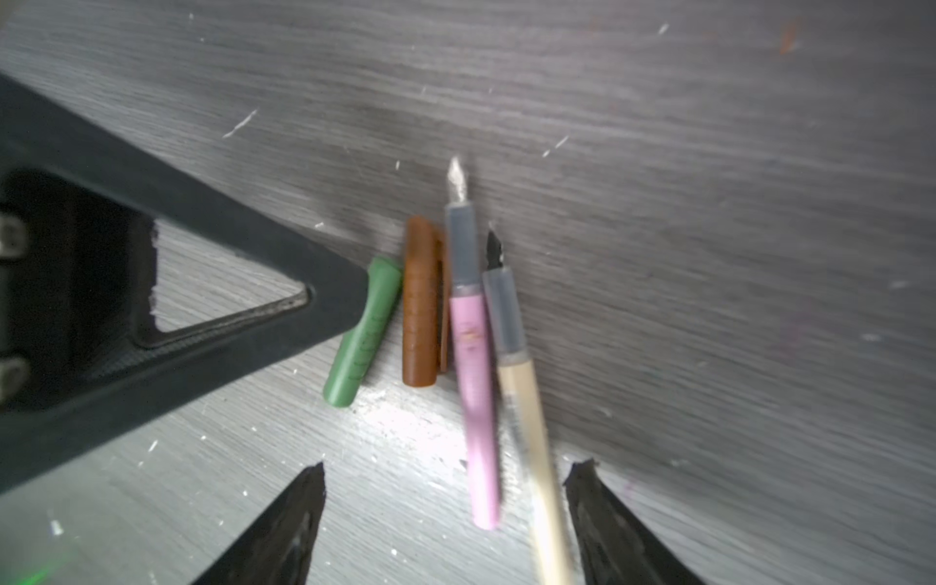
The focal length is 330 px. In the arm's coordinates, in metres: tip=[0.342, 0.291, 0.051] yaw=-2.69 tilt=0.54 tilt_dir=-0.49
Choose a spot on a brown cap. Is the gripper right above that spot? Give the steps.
Brown cap: pixel (419, 303)
Where the gripper would land: (470, 442)
Offset right in the image ≈ -0.018 m
Offset up in the image ≈ 0.047 m
Image right, in the arm's axes = (cos(yaw), sin(yaw)) = (cos(-2.69), sin(-2.69)) = (-0.900, -0.436)
Image up, in the arm's axes = (-sin(yaw), cos(yaw)) = (0.436, -0.900)
Move = offset right · image right + offset up · image up = -0.018 · (-0.900, -0.436) + 0.047 · (0.436, -0.900) = (0.037, -0.034) m
New position = tip + move = (0.342, 0.291) + (0.037, -0.034) = (0.379, 0.257) m
Distance to move = √(0.037² + (-0.034)²) = 0.050 m
Lined up (within 0.02 m)? 0.050 ≥ 0.02, so no
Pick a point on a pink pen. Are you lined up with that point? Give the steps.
Pink pen: pixel (476, 395)
Where the gripper would land: (470, 442)
Offset right in the image ≈ 0.002 m
Offset up in the image ≈ 0.017 m
Image right, in the arm's axes = (cos(yaw), sin(yaw)) = (cos(-2.69), sin(-2.69)) = (-0.900, -0.436)
Image up, in the arm's axes = (-sin(yaw), cos(yaw)) = (0.436, -0.900)
Move = offset right · image right + offset up · image up = 0.002 · (-0.900, -0.436) + 0.017 · (0.436, -0.900) = (0.006, -0.016) m
New position = tip + move = (0.342, 0.291) + (0.006, -0.016) = (0.348, 0.275) m
Distance to move = √(0.006² + (-0.016)²) = 0.017 m
Lined up (within 0.02 m)? 0.017 < 0.02, so yes
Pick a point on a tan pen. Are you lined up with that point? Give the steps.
Tan pen: pixel (527, 420)
Where the gripper would land: (470, 442)
Offset right in the image ≈ 0.020 m
Offset up in the image ≈ 0.009 m
Image right, in the arm's axes = (cos(yaw), sin(yaw)) = (cos(-2.69), sin(-2.69)) = (-0.900, -0.436)
Image up, in the arm's axes = (-sin(yaw), cos(yaw)) = (0.436, -0.900)
Move = offset right · image right + offset up · image up = 0.020 · (-0.900, -0.436) + 0.009 · (0.436, -0.900) = (-0.014, -0.017) m
New position = tip + move = (0.342, 0.291) + (-0.014, -0.017) = (0.328, 0.274) m
Distance to move = √((-0.014)² + (-0.017)²) = 0.022 m
Lined up (within 0.02 m)? 0.022 ≥ 0.02, so no
